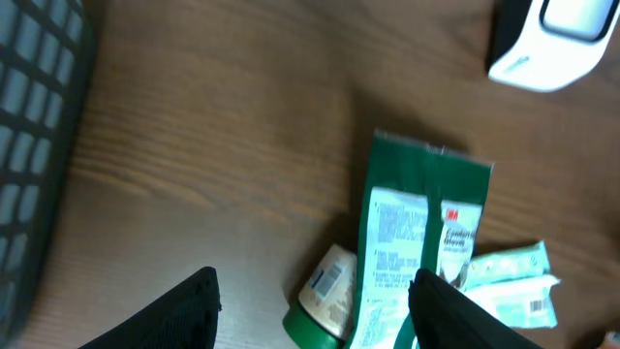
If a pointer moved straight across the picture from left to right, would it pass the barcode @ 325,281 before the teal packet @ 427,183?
Yes

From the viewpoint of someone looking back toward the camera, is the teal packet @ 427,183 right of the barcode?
No

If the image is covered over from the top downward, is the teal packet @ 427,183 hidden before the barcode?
Yes

